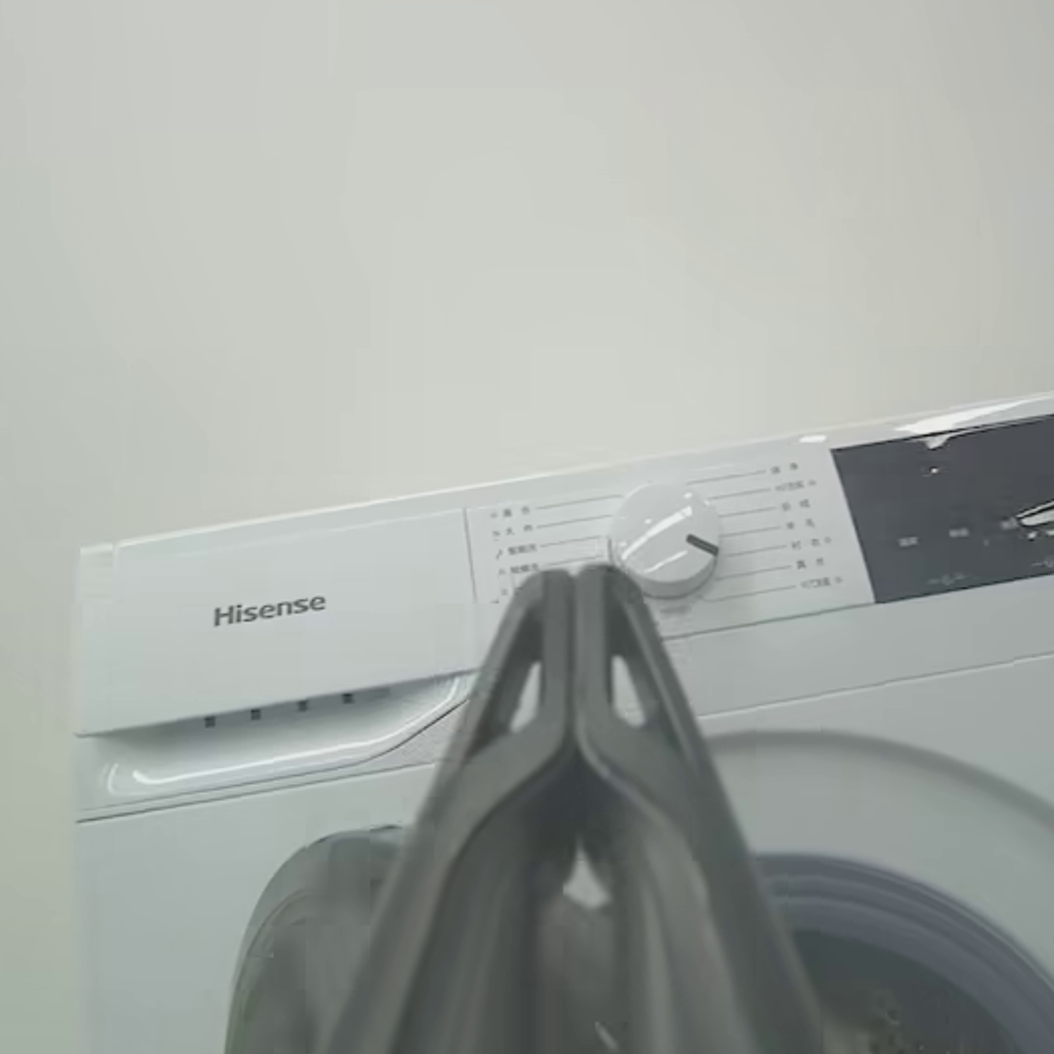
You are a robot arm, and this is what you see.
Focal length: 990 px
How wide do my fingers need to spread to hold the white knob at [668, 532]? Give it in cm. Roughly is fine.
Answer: about 6cm
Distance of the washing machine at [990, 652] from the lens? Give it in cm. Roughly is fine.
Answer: about 48cm
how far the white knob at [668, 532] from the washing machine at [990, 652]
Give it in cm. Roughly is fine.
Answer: about 17cm
